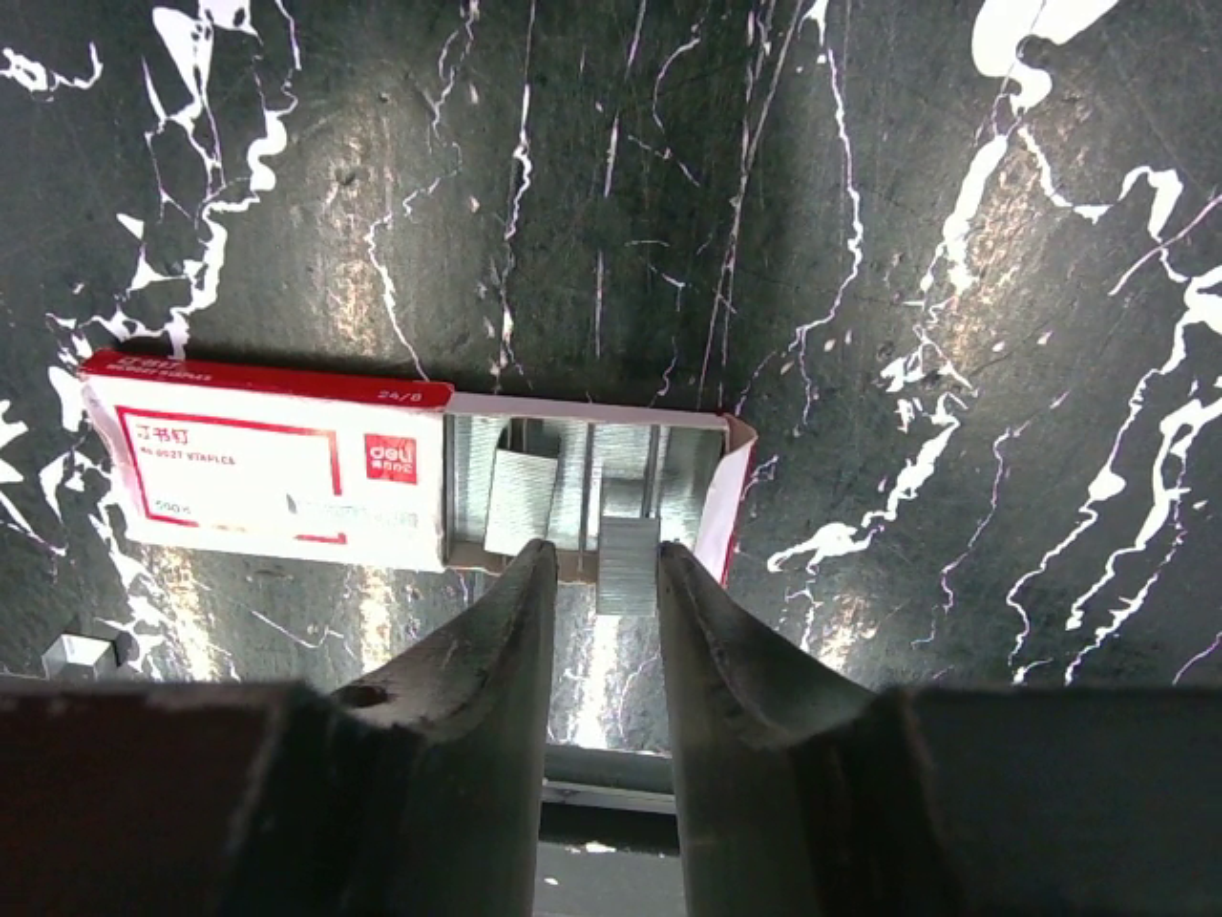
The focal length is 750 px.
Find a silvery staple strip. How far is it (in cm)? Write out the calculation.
Position in the image: (524, 478)
Endpoints: (488, 499), (551, 508)
Span in pixels = √((551 − 488)² + (508 − 499)²) = 64 px
Actual span ≈ 1.3 cm
Depth = focal length × actual span ÷ span in pixels = 750 × 1.3 ÷ 64 = 15.2 cm
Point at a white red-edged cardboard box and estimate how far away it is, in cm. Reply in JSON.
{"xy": [243, 459], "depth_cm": 14.4}
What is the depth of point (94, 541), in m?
0.170
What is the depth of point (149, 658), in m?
0.189
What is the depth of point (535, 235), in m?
0.131
